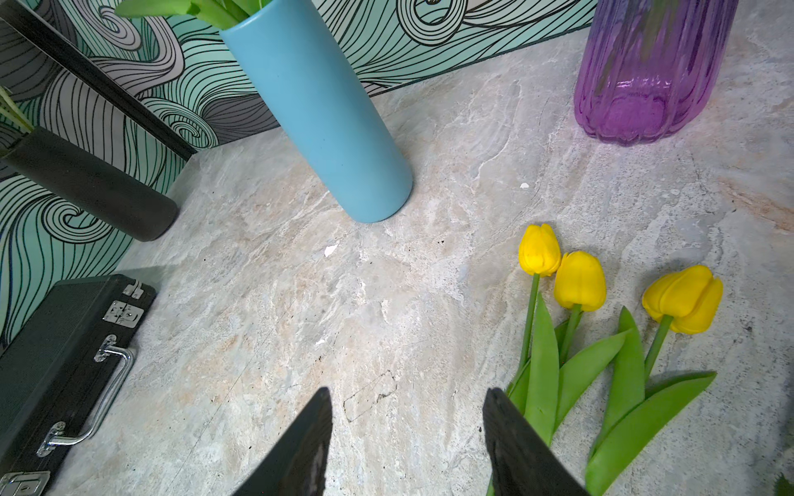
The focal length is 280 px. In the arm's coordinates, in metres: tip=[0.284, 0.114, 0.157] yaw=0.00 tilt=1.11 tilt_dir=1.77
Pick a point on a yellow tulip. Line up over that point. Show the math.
Yellow tulip: at (539, 250)
Where the gripper would land: (480, 431)
Error right in the image ≈ 0.072 m
Error up in the image ≈ 0.120 m
Image right, in the arm's axes = (cos(yaw), sin(yaw)) = (cos(0.00), sin(0.00)) = (1.000, 0.000)
Image up, in the arm's axes = (-sin(yaw), cos(yaw)) = (0.000, 1.000)
Move = error right × image right + error up × image up = 0.072 × (1.000, 0.000) + 0.120 × (0.000, 1.000) = (0.072, 0.120) m
Goal = tip + move = (0.284, 0.114) + (0.072, 0.120) = (0.356, 0.234) m
Length of the move = √(0.072² + 0.120²) = 0.140 m
Lined up before moving (within 0.02 m)? 0.140 ≥ 0.02, so no
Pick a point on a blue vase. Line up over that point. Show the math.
Blue vase: at (282, 45)
Where the gripper would land: (480, 431)
Error right in the image ≈ -0.085 m
Error up in the image ≈ 0.227 m
Image right, in the arm's axes = (cos(yaw), sin(yaw)) = (cos(0.00), sin(0.00)) = (1.000, 0.000)
Image up, in the arm's axes = (-sin(yaw), cos(yaw)) = (0.000, 1.000)
Move = error right × image right + error up × image up = -0.085 × (1.000, 0.000) + 0.227 × (0.000, 1.000) = (-0.085, 0.227) m
Goal = tip + move = (0.284, 0.114) + (-0.085, 0.227) = (0.199, 0.341) m
Length of the move = √((-0.085)² + 0.227²) = 0.242 m
Lined up before moving (within 0.02 m)? 0.242 ≥ 0.02, so no
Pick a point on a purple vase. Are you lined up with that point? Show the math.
Purple vase: at (654, 50)
Where the gripper would land: (480, 431)
Error right in the image ≈ 0.185 m
Error up in the image ≈ 0.231 m
Image right, in the arm's axes = (cos(yaw), sin(yaw)) = (cos(0.00), sin(0.00)) = (1.000, 0.000)
Image up, in the arm's axes = (-sin(yaw), cos(yaw)) = (0.000, 1.000)
Move = error right × image right + error up × image up = 0.185 × (1.000, 0.000) + 0.231 × (0.000, 1.000) = (0.185, 0.231) m
Goal = tip + move = (0.284, 0.114) + (0.185, 0.231) = (0.469, 0.345) m
Length of the move = √(0.185² + 0.231²) = 0.296 m
Lined up (within 0.02 m)? 0.296 ≥ 0.02, so no
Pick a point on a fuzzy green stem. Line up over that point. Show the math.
Fuzzy green stem: at (666, 323)
Where the gripper would land: (480, 431)
Error right in the image ≈ 0.138 m
Error up in the image ≈ 0.057 m
Image right, in the arm's axes = (cos(yaw), sin(yaw)) = (cos(0.00), sin(0.00)) = (1.000, 0.000)
Image up, in the arm's axes = (-sin(yaw), cos(yaw)) = (0.000, 1.000)
Move = error right × image right + error up × image up = 0.138 × (1.000, 0.000) + 0.057 × (0.000, 1.000) = (0.138, 0.057) m
Goal = tip + move = (0.284, 0.114) + (0.138, 0.057) = (0.422, 0.171) m
Length of the move = √(0.138² + 0.057²) = 0.149 m
Lined up before moving (within 0.02 m)? 0.149 ≥ 0.02, so no
